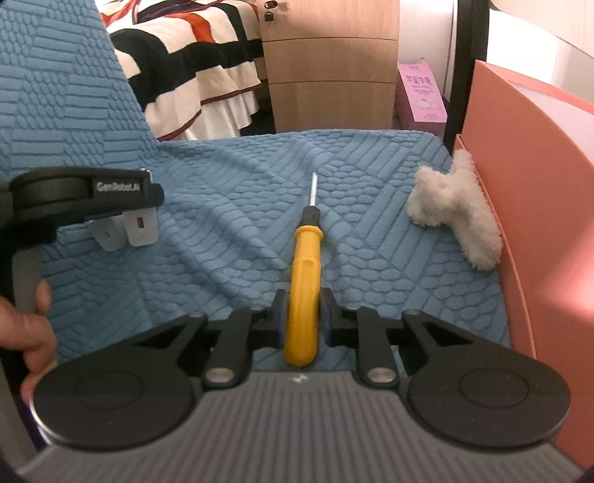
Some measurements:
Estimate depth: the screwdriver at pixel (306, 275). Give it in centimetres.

14.5

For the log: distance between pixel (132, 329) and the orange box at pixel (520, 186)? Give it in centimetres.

30.1

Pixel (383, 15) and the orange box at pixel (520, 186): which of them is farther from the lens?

pixel (383, 15)

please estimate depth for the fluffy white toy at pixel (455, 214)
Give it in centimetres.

18.4

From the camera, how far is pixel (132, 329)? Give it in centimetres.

17.4

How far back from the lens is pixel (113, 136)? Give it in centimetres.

25.2

